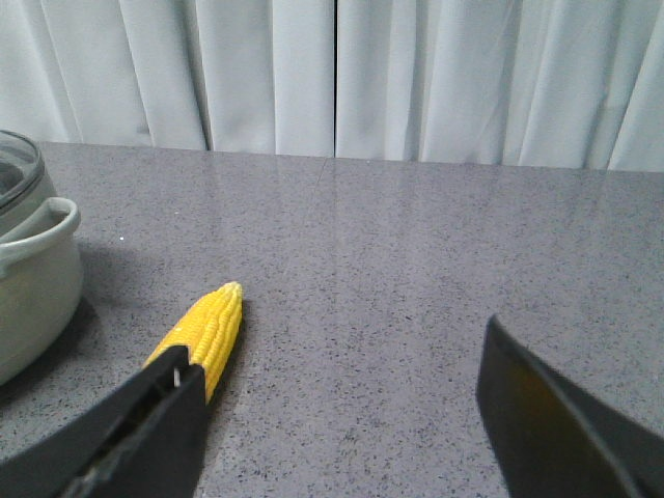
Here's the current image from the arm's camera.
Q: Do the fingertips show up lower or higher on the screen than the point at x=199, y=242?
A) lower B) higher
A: A
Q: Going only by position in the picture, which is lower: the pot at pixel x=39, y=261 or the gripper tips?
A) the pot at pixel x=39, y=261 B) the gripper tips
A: B
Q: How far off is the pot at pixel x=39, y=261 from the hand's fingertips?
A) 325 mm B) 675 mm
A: A
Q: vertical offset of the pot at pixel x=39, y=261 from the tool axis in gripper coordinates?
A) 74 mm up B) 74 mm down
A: B
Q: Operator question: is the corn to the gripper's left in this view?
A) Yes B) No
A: A
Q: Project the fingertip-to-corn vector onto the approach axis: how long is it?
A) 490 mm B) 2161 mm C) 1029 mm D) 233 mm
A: D
